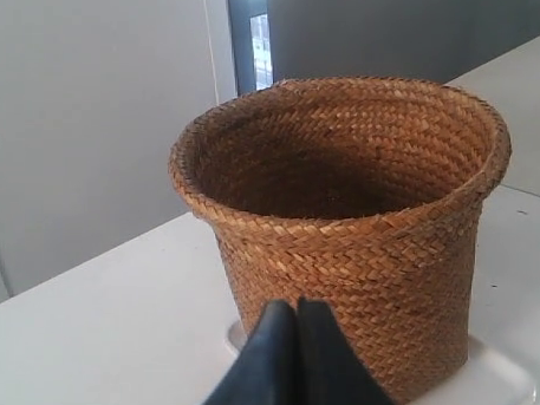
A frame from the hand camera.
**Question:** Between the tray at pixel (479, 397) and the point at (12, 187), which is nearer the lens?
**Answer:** I'd say the tray at pixel (479, 397).

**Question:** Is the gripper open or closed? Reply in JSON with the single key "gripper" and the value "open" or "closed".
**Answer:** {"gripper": "closed"}

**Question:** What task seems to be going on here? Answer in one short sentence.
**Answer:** The gripper seems to be approaching a basket on a table.

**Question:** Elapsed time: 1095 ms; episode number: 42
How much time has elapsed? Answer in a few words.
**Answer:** 1095 ms

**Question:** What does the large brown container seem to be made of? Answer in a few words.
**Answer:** Woven plant fibre, like wicker

